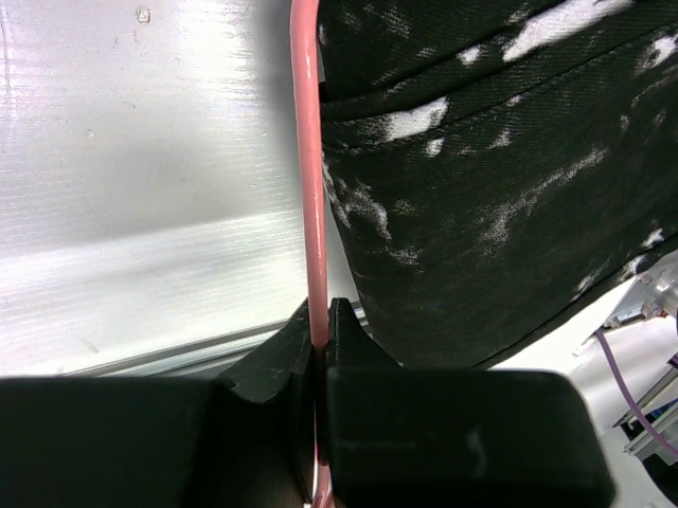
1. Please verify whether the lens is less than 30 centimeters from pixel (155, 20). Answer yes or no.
yes
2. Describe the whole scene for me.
A pinkish-red cable runs from the top of the frame down between two black gripper fingers. To its right is a dark piece of fabric with white, worn-looking patches, and to its left a shiny, pale surface with a few scuffs and marks. At the lower right there's some metal hardware and a purple cable.
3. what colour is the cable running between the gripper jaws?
It's a pinkish red.
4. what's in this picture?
A close-up wrist view of a black gripper with a pinkish cable between its fingers, next to dark, white-marked fabric and a shiny, pale surface.
